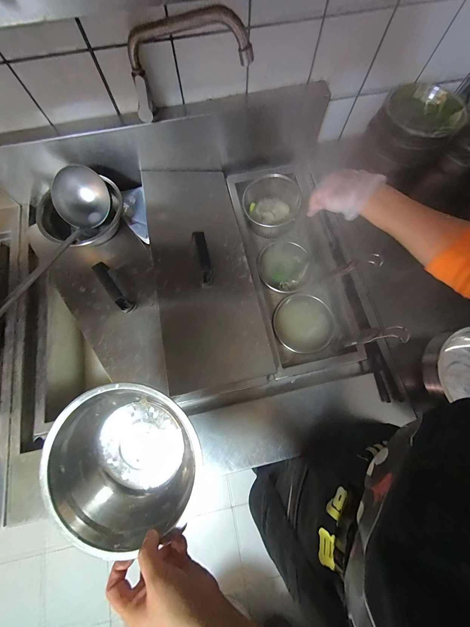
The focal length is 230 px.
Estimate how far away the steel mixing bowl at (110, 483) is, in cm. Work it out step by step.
Edges: (120, 383), (120, 560)
True size: about 23.2 cm
Size in pixels = 560 - 383 = 177 px
Distance from the camera = focal length * true size / size in pixels = 230 * 23.2 / 177 = 30.1 cm
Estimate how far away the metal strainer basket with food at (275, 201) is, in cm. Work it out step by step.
Edges: (271, 173), (271, 238)
True size: about 18.5 cm
Size in pixels = 238 - 173 = 65 px
Distance from the camera = focal length * true size / size in pixels = 230 * 18.5 / 65 = 65.5 cm
